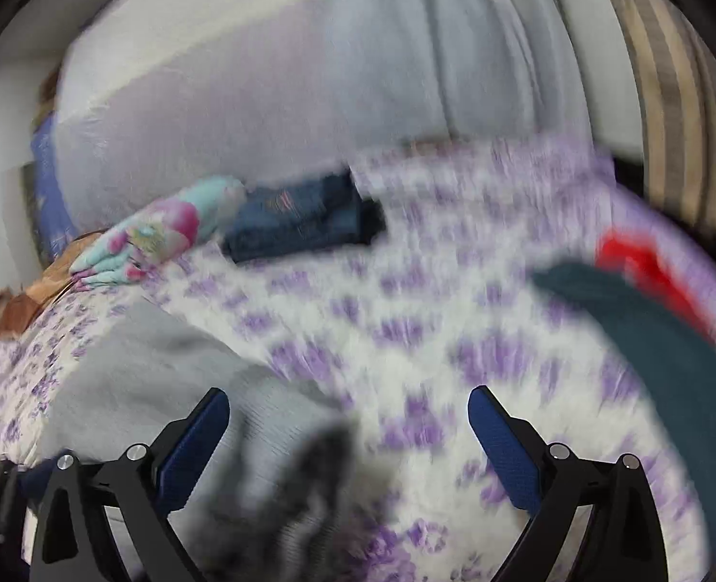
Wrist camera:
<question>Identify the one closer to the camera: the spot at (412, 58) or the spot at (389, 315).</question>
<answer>the spot at (389, 315)</answer>
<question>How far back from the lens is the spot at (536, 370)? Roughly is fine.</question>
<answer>about 19 cm</answer>
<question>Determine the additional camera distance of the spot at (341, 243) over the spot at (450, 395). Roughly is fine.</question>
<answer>about 27 cm</answer>
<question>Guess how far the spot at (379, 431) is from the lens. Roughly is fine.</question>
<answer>about 17 cm</answer>
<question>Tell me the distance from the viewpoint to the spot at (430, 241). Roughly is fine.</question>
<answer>about 42 cm</answer>
